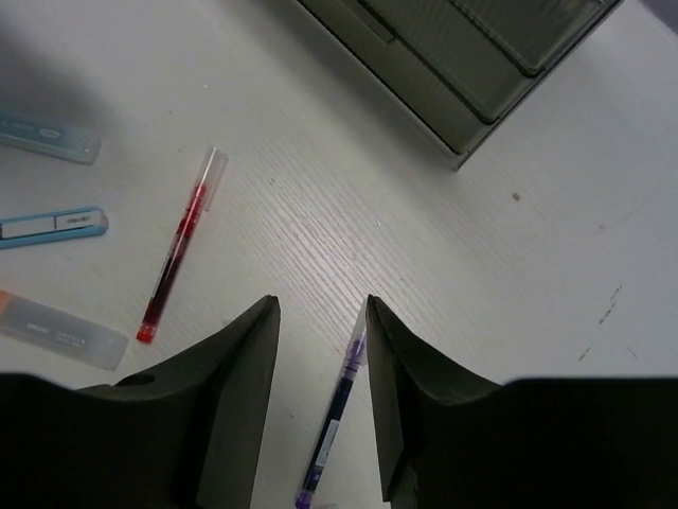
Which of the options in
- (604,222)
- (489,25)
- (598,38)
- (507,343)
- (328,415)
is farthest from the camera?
(598,38)

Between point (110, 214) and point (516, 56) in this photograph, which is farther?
point (110, 214)

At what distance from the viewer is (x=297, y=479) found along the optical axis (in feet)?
0.877

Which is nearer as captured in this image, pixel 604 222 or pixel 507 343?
pixel 507 343

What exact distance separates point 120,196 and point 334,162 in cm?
15.4

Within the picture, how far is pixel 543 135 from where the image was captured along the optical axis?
0.334 m

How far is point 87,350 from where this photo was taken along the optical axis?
264 mm

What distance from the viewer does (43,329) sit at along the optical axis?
265 millimetres

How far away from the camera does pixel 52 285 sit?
0.274 m

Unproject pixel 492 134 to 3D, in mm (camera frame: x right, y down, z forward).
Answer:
(121, -101, 328)

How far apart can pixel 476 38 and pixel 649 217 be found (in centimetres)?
22.6

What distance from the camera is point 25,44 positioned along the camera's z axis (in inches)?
11.93

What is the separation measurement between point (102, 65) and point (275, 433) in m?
0.294

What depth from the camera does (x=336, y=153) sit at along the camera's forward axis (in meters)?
0.312

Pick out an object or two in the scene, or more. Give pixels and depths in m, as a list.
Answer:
- purple pen [339,407]: 0.274 m

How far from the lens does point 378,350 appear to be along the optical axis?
0.351 feet

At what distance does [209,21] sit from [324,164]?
0.484 ft

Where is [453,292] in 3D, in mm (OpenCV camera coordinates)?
(83, 23, 302)
